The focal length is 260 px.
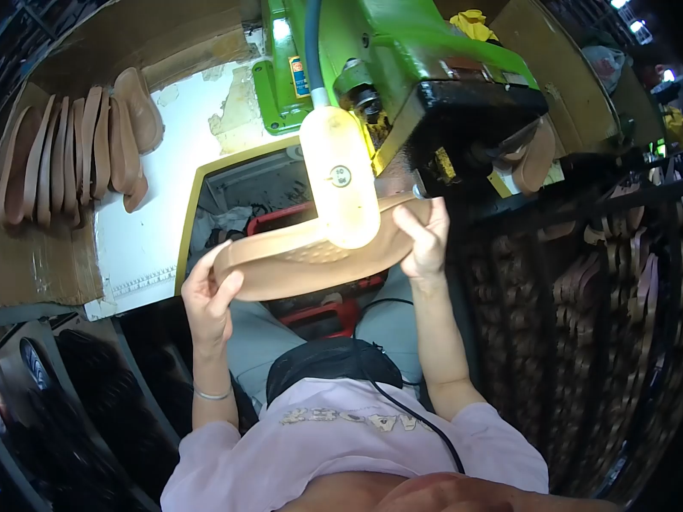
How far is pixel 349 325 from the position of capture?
709 millimetres

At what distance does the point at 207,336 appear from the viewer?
0.923 feet

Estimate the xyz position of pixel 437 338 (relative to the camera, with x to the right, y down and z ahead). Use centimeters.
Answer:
(14.4, 12.3, 36.2)

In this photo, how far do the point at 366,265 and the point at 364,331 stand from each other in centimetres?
31.3

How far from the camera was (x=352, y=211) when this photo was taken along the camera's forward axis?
14.3 centimetres

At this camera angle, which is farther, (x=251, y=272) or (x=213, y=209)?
(x=213, y=209)

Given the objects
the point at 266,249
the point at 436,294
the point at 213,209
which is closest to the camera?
the point at 266,249

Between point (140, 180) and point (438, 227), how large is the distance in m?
0.48

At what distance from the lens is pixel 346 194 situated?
0.14 metres

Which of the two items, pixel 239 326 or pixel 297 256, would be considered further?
pixel 239 326

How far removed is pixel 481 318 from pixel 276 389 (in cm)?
98.6

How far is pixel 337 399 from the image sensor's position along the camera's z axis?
337mm

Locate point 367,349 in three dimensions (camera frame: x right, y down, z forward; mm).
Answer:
(48, 172, 460)

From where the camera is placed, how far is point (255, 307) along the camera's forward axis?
563mm

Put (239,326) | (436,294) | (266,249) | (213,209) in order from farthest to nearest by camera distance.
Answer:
(213,209), (239,326), (436,294), (266,249)

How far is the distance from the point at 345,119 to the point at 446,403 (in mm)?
398

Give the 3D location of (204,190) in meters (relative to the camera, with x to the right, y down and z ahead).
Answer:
(-0.512, -0.247, 0.873)

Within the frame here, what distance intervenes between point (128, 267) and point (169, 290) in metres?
0.11

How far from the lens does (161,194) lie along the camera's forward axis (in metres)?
0.38

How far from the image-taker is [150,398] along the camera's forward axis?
1.479 ft

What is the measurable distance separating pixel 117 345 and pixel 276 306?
58.2cm

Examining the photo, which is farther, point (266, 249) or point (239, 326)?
point (239, 326)

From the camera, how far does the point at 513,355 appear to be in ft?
2.86
